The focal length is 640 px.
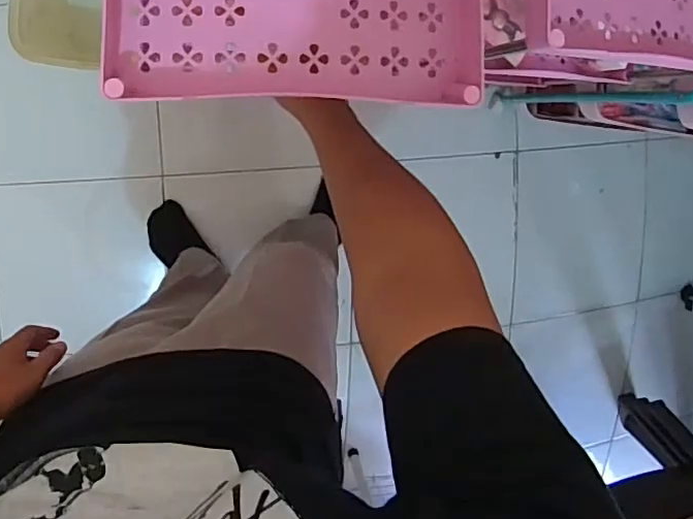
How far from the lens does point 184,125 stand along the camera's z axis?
4.241 ft

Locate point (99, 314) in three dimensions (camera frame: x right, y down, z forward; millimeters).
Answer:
(-526, 127, 1304)

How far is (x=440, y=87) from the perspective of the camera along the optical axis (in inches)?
20.87

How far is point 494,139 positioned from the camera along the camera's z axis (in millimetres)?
1400

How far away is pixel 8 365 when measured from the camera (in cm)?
55.3

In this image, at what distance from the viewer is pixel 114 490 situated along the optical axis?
14.16 inches

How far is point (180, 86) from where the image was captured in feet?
1.570

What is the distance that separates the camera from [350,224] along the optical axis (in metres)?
0.498

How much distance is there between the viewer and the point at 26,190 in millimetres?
1225

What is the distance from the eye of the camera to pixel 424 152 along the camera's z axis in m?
1.394

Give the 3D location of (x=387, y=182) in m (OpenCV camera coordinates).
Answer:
(0.033, -0.059, 0.504)
